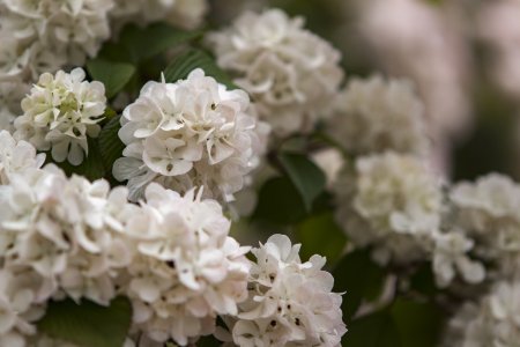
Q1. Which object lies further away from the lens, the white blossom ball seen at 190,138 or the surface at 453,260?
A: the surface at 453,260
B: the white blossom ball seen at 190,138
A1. A

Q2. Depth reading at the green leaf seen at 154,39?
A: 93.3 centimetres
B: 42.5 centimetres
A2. A

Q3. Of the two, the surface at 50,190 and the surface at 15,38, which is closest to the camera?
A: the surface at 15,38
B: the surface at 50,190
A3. B

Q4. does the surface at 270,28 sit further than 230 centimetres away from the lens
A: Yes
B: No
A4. B

